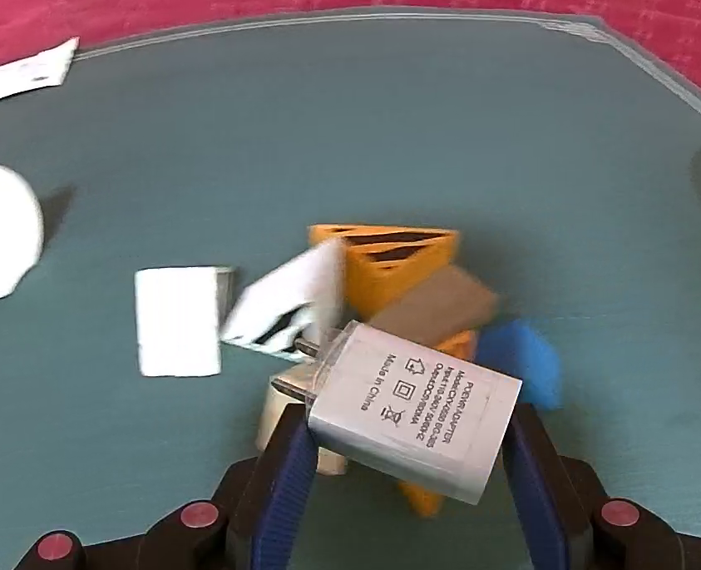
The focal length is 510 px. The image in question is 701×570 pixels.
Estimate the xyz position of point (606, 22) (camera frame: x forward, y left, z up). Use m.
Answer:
(0.595, -0.354, 0.377)

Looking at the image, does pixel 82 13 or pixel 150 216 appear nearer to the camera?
pixel 150 216

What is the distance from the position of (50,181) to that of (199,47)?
8.68 inches

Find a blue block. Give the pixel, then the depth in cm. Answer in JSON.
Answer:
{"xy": [523, 358], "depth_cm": 17.3}

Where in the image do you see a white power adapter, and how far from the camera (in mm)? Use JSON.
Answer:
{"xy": [415, 414], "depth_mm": 105}

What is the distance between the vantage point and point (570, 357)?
0.190 metres

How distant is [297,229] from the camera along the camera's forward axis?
9.75 inches

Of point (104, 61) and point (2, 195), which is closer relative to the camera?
point (2, 195)

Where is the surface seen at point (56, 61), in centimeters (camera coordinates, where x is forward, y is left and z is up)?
(43.5, 31.3, 22.8)

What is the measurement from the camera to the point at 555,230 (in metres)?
0.246

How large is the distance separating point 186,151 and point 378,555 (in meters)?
0.255

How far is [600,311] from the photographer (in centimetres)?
20.7

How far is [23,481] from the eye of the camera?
0.508 feet

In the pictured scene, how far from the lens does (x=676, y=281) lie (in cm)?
21.8

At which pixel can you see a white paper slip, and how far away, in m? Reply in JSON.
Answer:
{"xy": [12, 79], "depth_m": 0.417}

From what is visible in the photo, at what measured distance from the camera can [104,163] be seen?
30.0 cm

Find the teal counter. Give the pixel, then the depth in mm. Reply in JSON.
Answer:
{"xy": [82, 524], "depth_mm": 146}

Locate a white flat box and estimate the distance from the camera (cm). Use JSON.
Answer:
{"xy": [179, 322], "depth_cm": 18.7}

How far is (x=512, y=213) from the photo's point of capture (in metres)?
0.256

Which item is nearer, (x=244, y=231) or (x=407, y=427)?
(x=407, y=427)

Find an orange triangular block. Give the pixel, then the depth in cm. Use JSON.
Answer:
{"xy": [390, 257], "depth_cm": 18.9}

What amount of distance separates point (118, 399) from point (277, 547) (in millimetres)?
127

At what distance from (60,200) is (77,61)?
26.9 cm
